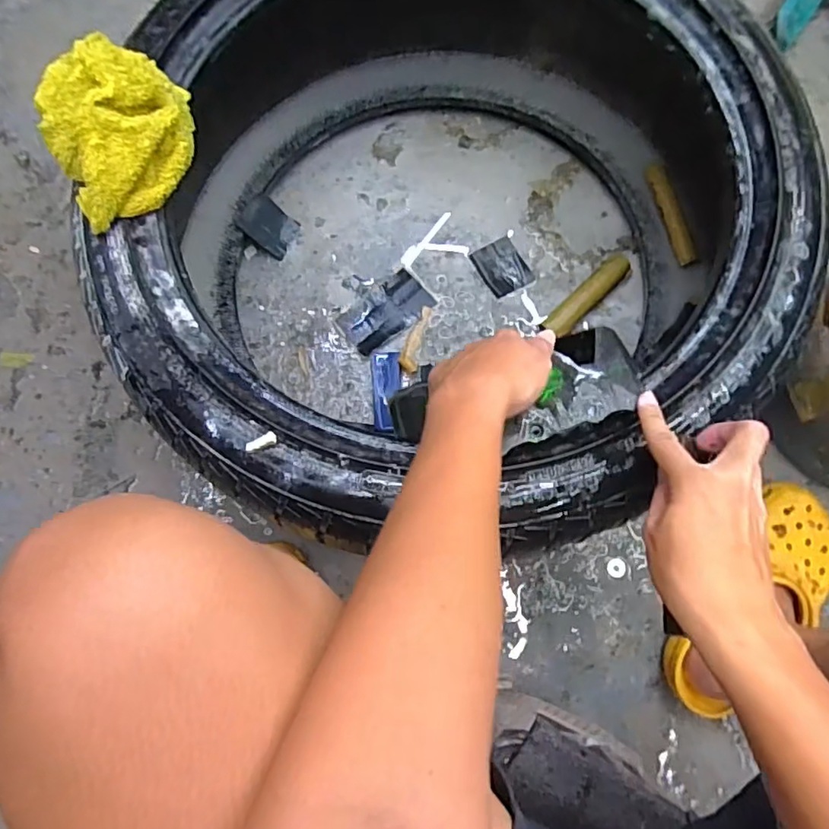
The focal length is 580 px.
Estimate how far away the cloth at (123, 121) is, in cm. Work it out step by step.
Opposite edges: (74, 41), (162, 206)
Real span ≈ 15.6 cm
Span in the image = √((162 - 74)² + (206 - 41)²) = 187 px
Depth = focal length · real span / span in the image = 580 · 15.6 / 187 = 48.4 cm
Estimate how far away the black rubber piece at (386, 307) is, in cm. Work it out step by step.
Opposite edges: (347, 341), (420, 281)
Real span ≈ 12.0 cm
Span in the image = √((420 - 347)² + (341 - 281)²) = 94 px
Depth = focal length · real span / span in the image = 580 · 12.0 / 94 = 74.0 cm
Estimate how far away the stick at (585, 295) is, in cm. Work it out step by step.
Opposite edges: (551, 331), (626, 256)
Real span ≈ 13.4 cm
Span in the image = √((626 - 551)² + (331 - 256)²) = 106 px
Depth = focal length · real span / span in the image = 580 · 13.4 / 106 = 73.3 cm
